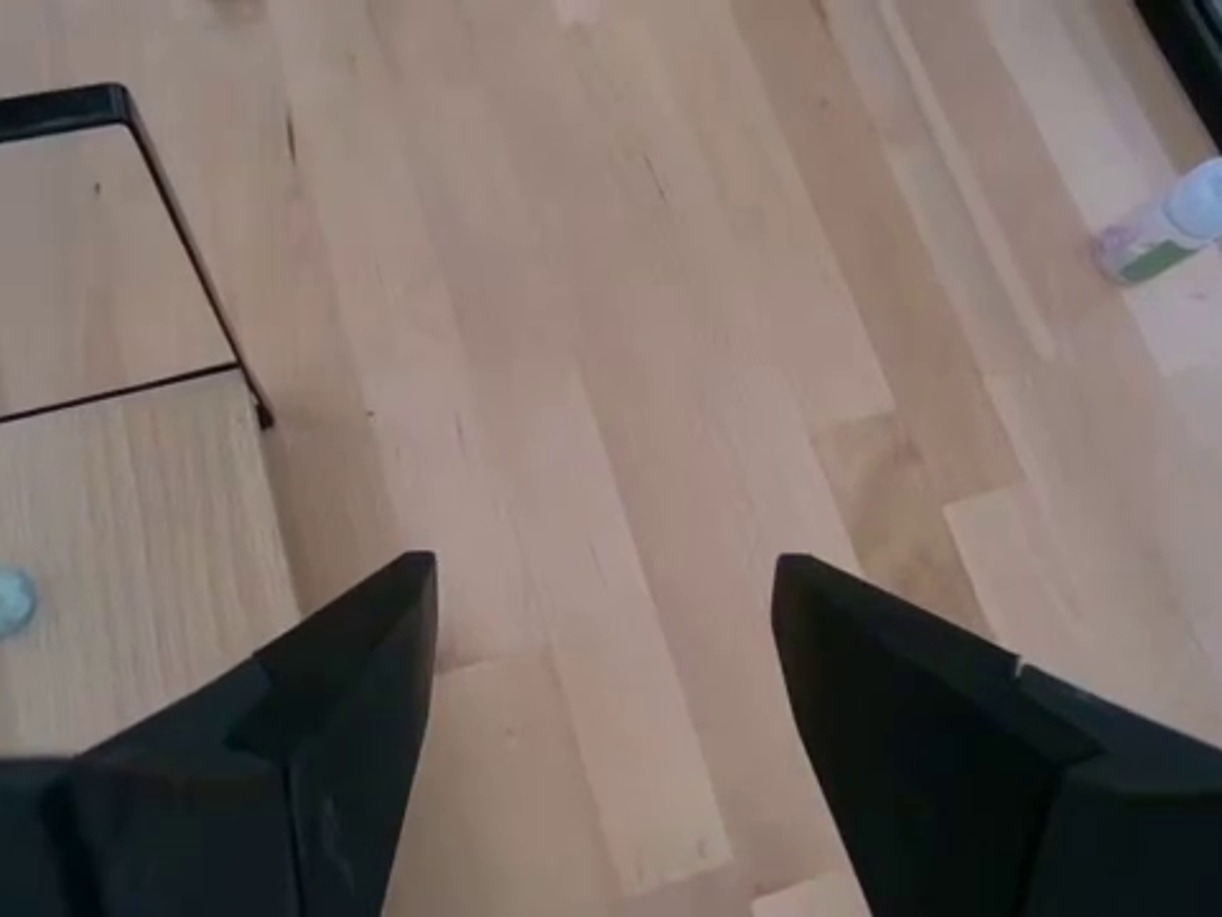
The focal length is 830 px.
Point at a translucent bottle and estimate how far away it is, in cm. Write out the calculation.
Pixel: (1215, 202)
Edges: (1166, 196), (1198, 251)
Size in the image = √((1198 − 1166)² + (251 − 196)²) = 64 px
Physical size ≈ 2.9 cm
Depth = focal length × physical size / size in the image = 830 × 2.9 / 64 = 37.6 cm
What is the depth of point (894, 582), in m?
0.361
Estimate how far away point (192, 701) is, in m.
0.068
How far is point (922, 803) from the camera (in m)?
0.074
